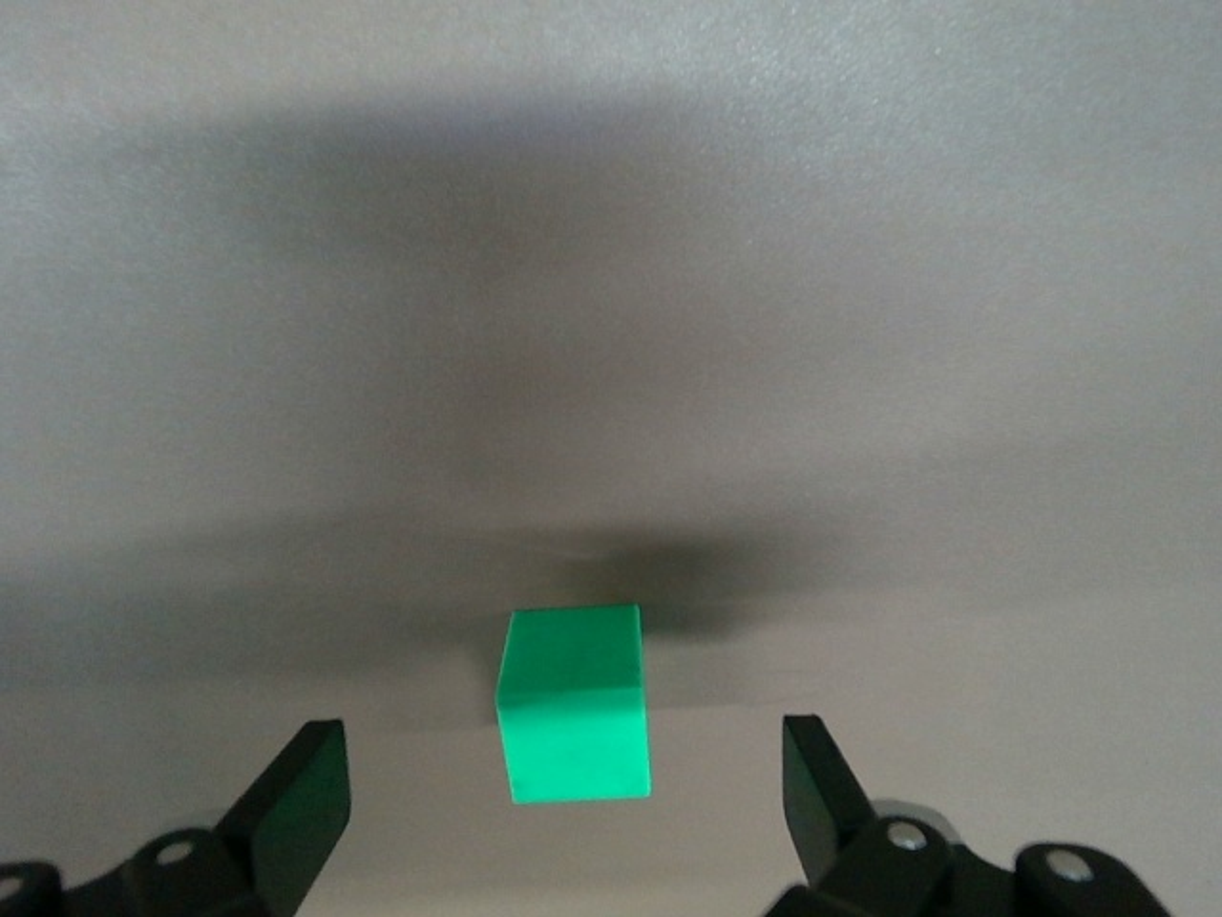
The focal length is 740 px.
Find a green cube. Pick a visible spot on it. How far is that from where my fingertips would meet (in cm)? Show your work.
Where the fingertips would meet: at (567, 730), depth ~ 16.4 cm
Green cube: at (569, 688), depth ~ 18.0 cm
Ahead = object depth - fingertip depth = 18.0 - 16.4 = 1.6 cm
Right of the fingertips ~ 0.0 cm
Down from the fingertips ~ -0.4 cm
Straight-line distance = sqrt(ahead**2 + right**2 + down**2) = sqrt(1.6**2 + 0.0**2 + (-0.4)**2) = 1.6 cm
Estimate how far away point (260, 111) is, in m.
0.155
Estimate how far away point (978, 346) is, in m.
0.176
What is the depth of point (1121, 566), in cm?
20.1
